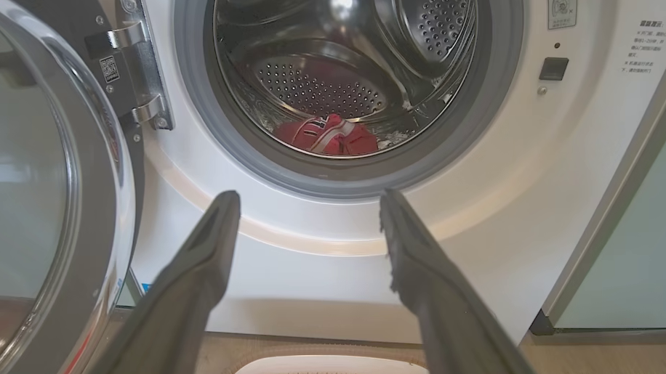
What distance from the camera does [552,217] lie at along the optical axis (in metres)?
0.436

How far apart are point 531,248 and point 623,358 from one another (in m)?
0.376

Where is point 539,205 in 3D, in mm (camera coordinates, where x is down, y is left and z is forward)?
(20, -237, 425)

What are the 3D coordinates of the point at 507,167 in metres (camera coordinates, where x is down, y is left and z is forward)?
(-0.023, -0.197, 0.415)

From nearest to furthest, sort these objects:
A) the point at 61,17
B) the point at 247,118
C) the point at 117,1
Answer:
the point at 61,17 < the point at 117,1 < the point at 247,118

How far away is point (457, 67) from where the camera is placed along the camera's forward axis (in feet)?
1.211

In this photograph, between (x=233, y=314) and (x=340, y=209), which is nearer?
(x=340, y=209)

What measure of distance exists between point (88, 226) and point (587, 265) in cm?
58.6

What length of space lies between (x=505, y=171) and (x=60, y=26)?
443 millimetres

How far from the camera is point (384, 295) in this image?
540 mm

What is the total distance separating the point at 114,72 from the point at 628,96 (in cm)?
48.3

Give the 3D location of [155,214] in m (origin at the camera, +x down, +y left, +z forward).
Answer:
(0.035, 0.228, 0.459)

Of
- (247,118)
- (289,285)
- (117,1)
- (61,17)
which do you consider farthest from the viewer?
(289,285)

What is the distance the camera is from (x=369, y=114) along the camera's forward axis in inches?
16.64

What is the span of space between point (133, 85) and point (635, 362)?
87.3cm

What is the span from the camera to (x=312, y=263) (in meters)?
0.504

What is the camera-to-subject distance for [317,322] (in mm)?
589

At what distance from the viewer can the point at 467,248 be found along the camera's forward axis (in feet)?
1.549

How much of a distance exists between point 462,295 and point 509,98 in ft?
1.137

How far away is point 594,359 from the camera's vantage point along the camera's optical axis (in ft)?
2.091

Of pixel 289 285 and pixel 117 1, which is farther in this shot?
pixel 289 285

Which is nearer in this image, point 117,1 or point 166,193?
point 117,1

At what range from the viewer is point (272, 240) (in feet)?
1.585
